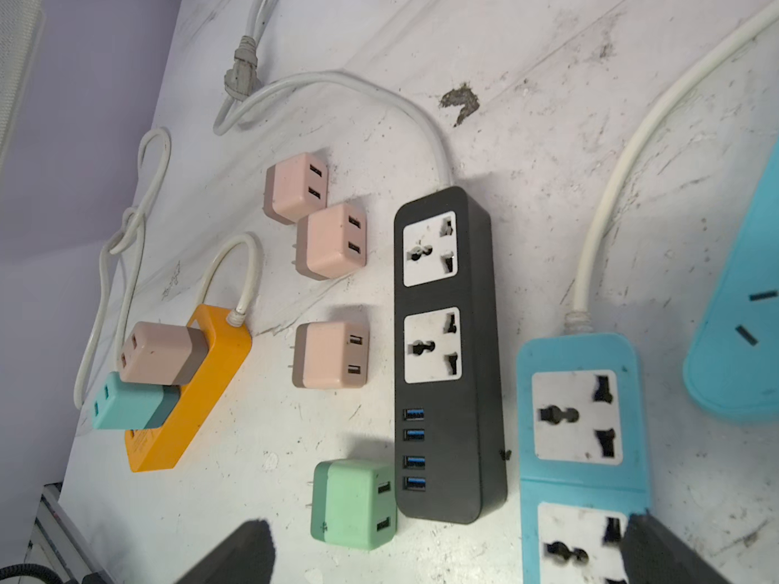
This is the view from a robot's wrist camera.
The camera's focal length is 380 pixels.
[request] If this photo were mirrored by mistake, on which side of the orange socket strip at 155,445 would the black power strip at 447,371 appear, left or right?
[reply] left
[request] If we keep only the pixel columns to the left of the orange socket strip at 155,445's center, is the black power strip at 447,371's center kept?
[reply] no
